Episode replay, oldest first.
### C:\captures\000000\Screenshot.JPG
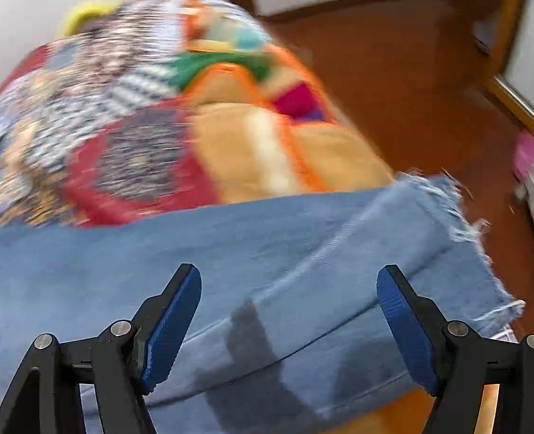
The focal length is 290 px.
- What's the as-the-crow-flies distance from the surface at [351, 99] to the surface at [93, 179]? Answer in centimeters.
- 86.5 centimeters.
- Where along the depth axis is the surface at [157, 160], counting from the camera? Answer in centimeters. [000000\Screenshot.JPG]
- 28.1 centimeters.
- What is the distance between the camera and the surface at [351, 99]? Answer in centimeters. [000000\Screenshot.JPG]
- 91.1 centimeters.
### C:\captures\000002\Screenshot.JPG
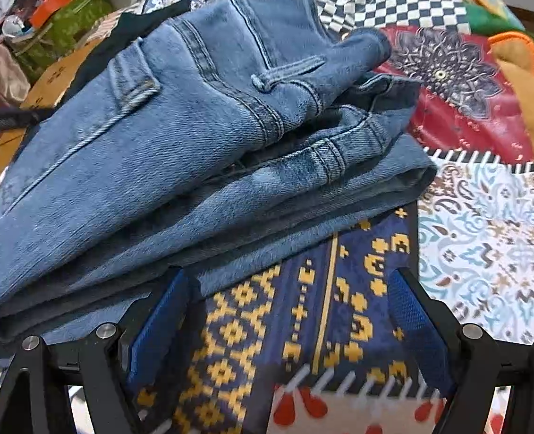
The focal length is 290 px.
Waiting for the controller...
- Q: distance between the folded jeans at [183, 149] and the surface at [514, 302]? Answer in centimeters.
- 18.8 centimeters.
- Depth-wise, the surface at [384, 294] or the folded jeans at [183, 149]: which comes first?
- The folded jeans at [183, 149].
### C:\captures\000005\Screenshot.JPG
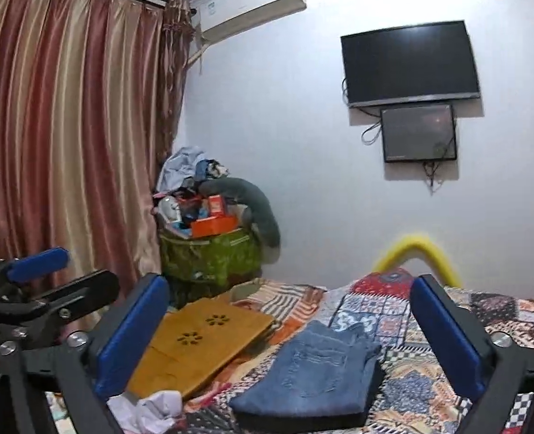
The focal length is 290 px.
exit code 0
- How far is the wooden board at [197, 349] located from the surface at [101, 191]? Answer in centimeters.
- 122.1 centimeters.
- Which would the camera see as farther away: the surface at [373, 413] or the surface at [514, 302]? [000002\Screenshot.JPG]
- The surface at [514, 302].
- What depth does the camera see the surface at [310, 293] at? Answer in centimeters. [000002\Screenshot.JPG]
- 12.8 centimeters.
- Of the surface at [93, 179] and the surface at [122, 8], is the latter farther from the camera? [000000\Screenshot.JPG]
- Yep.
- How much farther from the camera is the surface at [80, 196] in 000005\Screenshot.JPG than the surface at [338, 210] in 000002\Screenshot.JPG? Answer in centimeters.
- 127.2 centimeters.
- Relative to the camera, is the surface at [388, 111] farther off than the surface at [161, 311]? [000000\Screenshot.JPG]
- Yep.
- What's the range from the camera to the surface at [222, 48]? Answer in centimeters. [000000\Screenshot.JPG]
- 33.0 centimeters.
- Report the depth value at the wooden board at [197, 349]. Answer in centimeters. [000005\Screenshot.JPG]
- 75.6 centimeters.
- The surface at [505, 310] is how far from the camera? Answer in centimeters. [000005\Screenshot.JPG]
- 53.8 centimeters.
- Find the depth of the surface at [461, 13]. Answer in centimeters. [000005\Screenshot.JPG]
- 102.4 centimeters.
